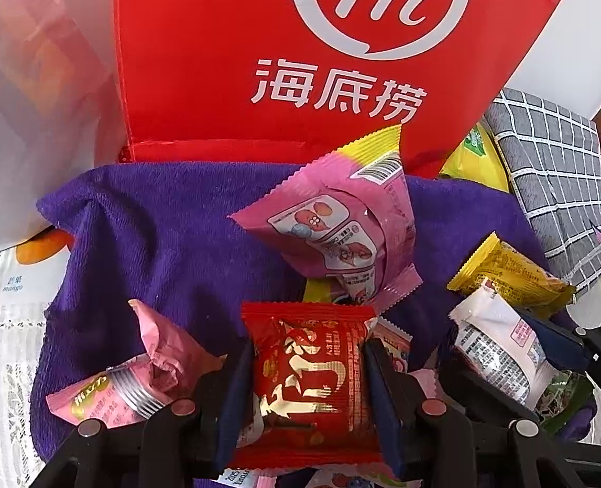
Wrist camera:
Input: Looking at this photo, is the point at (x=301, y=67) farther from the camera than the point at (x=201, y=457)? Write 1 for yes and 0 for no.
Output: 1
Input: the depth at the point at (x=328, y=109)? Give it in cm. Round it. Don't use digits.
Output: sixteen centimetres
Input: Looking at this photo, is the point at (x=52, y=283) farther from the camera than the point at (x=155, y=319)? Write 1 for yes and 0 for no.
Output: 1
Input: What distance is the point at (x=510, y=50) from the camera at? Give it in cm. Round it. Don't use digits.
Output: thirteen centimetres
Input: Is the point at (x=385, y=51) nearer than 7 centimetres to the camera or not? Write 1 for yes and 0 for no.
Output: 0
